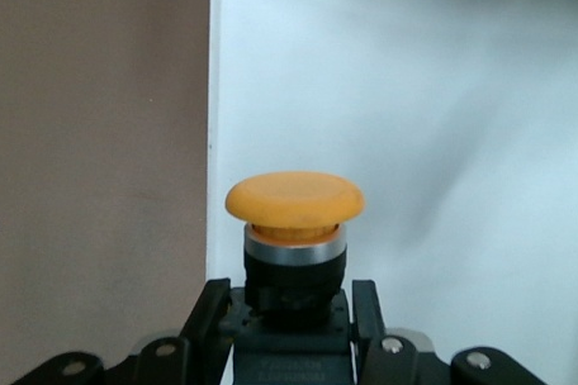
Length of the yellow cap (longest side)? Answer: approx. 38 millimetres
